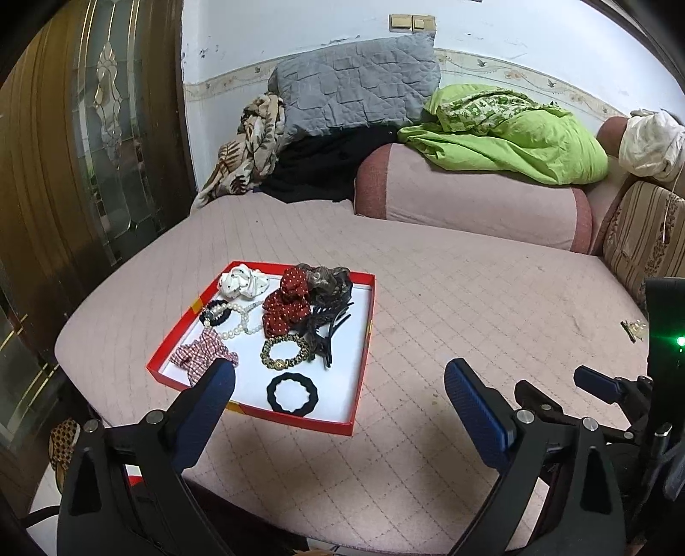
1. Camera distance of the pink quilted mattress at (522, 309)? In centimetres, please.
39.4 centimetres
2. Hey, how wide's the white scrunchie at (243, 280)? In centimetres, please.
4.7 centimetres
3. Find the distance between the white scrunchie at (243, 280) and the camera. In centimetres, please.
38.8 centimetres
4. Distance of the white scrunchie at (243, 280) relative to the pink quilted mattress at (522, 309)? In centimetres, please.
48.0 centimetres
